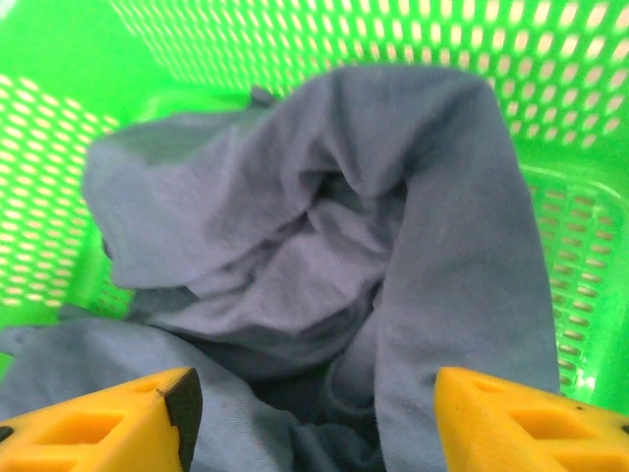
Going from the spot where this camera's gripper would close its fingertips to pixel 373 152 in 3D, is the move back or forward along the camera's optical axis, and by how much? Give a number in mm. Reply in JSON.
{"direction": "forward", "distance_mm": 56}

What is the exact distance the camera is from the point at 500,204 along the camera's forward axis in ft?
0.431

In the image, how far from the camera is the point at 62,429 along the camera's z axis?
68 mm

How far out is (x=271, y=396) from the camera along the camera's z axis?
0.200m

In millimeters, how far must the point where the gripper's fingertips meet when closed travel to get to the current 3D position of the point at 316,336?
92

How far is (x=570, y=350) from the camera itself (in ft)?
0.571

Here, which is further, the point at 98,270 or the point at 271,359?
the point at 98,270

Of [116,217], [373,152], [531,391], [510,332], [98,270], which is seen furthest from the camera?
[98,270]

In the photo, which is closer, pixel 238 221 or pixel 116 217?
pixel 238 221

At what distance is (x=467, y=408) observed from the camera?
75mm

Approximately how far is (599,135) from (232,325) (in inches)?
7.56

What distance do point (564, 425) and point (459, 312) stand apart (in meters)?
0.061

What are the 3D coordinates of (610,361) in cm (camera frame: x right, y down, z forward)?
(13.0, 5.3, 16.8)

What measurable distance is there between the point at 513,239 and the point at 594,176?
0.089 metres

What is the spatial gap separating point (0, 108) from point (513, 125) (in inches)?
11.47

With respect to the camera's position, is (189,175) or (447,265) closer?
(447,265)

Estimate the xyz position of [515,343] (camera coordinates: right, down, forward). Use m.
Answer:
(0.065, 0.033, 0.124)

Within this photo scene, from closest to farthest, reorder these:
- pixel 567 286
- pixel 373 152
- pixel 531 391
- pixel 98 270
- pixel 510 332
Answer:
pixel 531 391, pixel 510 332, pixel 373 152, pixel 567 286, pixel 98 270

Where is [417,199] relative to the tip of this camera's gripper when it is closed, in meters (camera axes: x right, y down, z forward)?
(0.038, -0.051, 0.051)

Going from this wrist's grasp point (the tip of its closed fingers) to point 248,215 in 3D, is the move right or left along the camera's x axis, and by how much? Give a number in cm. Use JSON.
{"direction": "left", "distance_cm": 3.2}

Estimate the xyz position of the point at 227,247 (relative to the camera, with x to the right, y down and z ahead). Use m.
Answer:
(-0.042, 0.003, 0.185)

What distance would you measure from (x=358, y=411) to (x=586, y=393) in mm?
101

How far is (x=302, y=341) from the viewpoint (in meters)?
0.187

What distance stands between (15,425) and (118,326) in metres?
0.149

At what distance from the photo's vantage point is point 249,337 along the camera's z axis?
18.8 centimetres

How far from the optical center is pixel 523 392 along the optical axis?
75mm

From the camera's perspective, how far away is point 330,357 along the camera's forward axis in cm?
18.8
